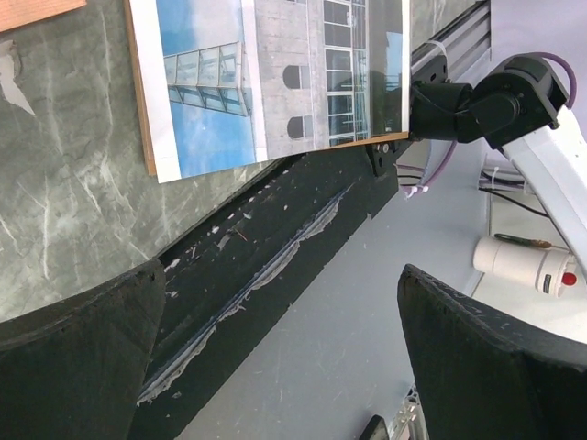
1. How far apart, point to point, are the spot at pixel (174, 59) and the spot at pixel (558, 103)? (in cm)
approx. 35.5 cm
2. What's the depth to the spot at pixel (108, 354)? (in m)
approx. 0.104 m
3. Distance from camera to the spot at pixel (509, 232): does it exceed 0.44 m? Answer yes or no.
yes
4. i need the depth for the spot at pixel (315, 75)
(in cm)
approx. 31.4 cm
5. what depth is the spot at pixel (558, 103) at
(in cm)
approx. 37.4 cm
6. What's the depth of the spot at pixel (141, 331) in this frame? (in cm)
approx. 12.5 cm
